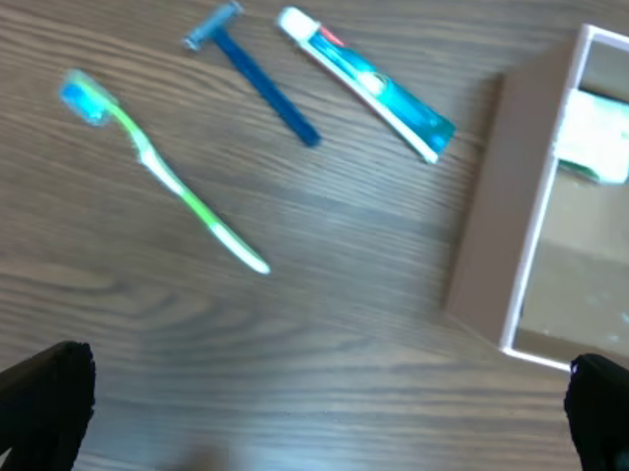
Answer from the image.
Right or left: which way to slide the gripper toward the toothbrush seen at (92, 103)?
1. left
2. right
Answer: 1. left
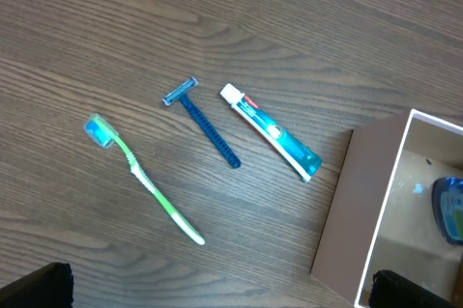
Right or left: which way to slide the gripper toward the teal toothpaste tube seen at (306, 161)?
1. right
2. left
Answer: 1. right
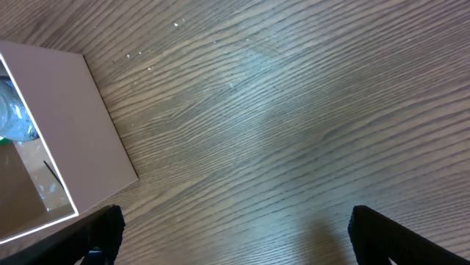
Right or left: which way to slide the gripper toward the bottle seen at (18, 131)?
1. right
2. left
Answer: 2. left
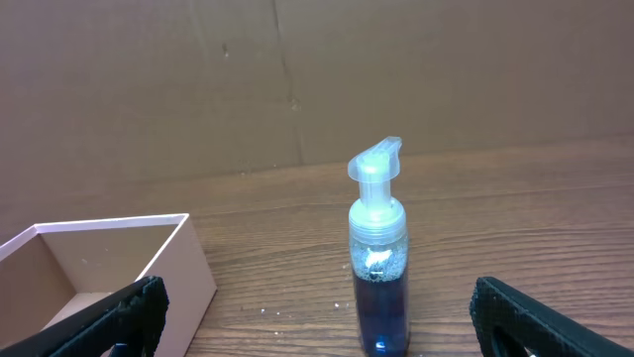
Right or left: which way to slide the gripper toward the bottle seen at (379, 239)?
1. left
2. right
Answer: 2. right
